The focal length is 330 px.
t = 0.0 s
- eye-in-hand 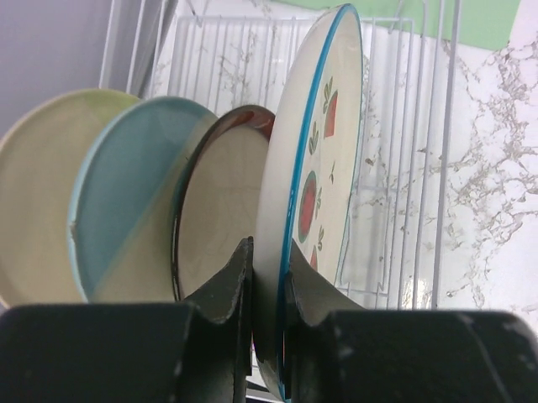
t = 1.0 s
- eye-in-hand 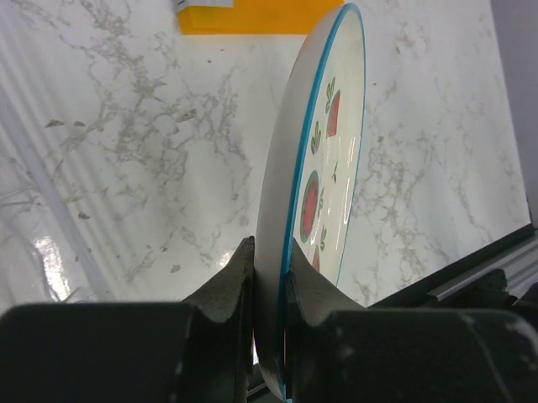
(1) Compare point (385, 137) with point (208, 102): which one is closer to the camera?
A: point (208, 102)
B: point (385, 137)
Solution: A
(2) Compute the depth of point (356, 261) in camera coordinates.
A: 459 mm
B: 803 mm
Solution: A
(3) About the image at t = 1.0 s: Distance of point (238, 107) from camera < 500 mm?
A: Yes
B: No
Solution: A
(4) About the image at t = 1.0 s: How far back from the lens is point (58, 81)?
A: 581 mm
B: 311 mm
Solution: B
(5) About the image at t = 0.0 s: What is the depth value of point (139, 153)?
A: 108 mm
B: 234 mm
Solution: B
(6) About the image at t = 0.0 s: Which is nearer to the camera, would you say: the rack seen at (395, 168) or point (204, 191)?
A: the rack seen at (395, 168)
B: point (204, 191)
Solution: B
